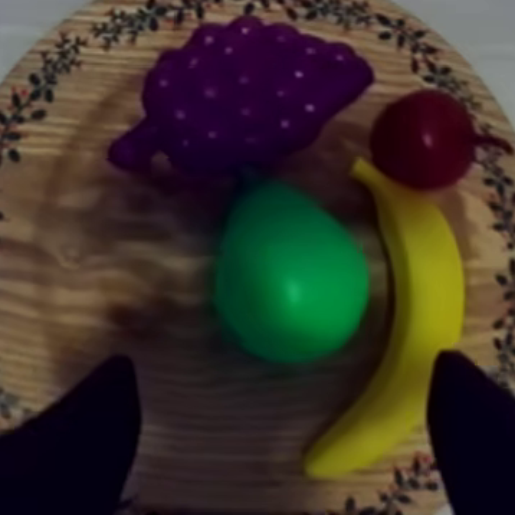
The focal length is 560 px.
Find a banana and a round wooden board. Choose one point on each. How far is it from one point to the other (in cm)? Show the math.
Banana: pixel (383, 416), depth ~ 23.3 cm
Round wooden board: pixel (81, 242), depth ~ 24.1 cm
Offset in the image plane ~ 15.6 cm
Depth offset = 24.1 - 23.3 = 0.8 cm
Distance = sqrt(offset in the image plane**2 + depth offset**2) = sqrt(15.6**2 + 0.8**2) = 15.6 cm
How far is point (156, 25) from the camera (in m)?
0.254
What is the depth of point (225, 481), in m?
0.241
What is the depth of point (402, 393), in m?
0.234
